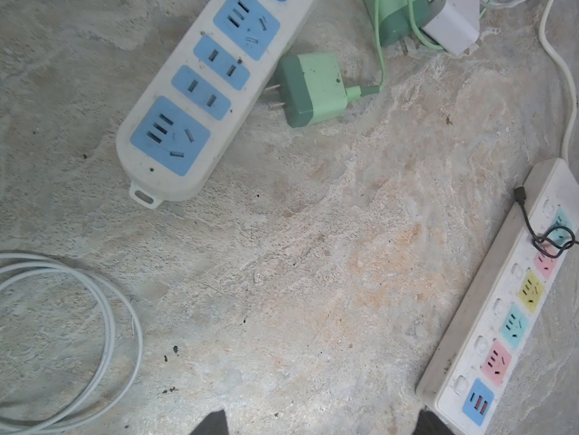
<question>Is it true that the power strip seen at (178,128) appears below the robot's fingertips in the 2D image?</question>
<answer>No.</answer>
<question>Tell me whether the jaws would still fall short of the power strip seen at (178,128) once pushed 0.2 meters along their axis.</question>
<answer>no</answer>
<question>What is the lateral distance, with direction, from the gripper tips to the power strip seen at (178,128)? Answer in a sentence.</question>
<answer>The horizontal offset in the image from the tool tip to the power strip seen at (178,128) is 0.088 meters left.</answer>
